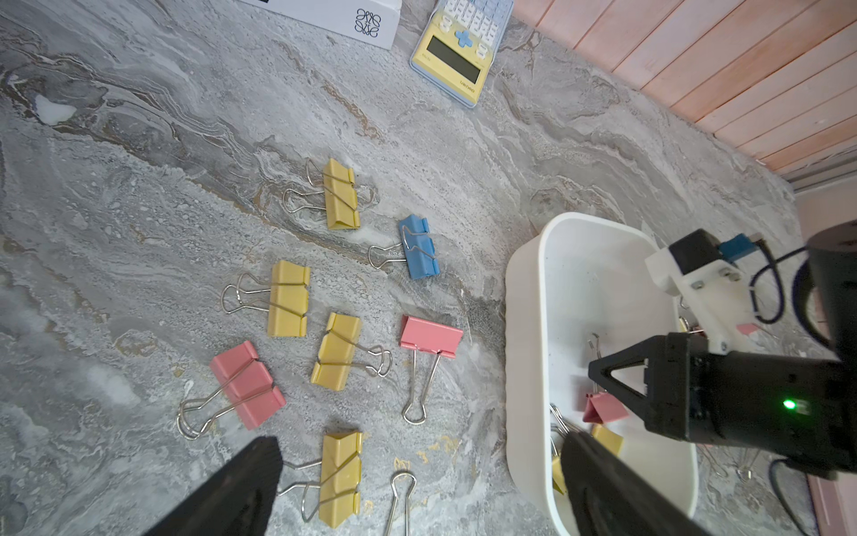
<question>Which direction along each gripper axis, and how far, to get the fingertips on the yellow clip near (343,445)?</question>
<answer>left by 54 millimetres; down by 106 millimetres; forward by 75 millimetres</answer>
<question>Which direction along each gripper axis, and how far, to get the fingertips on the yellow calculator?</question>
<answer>right by 41 millimetres; up by 150 millimetres; forward by 324 millimetres</answer>
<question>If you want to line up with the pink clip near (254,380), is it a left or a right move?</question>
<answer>left</answer>
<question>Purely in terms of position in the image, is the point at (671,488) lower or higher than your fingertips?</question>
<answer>lower</answer>
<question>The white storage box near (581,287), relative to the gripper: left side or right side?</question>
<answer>right</answer>
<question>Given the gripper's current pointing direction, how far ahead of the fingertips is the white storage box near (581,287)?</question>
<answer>227 millimetres</answer>
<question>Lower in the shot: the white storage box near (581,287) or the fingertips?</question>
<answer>the fingertips</answer>
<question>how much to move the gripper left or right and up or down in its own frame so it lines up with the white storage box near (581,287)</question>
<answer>right by 177 millimetres; down by 73 millimetres</answer>
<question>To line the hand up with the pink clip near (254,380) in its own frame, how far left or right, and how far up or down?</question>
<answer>left by 112 millimetres; down by 63 millimetres</answer>
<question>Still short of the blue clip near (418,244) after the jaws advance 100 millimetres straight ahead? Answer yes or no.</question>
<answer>yes</answer>
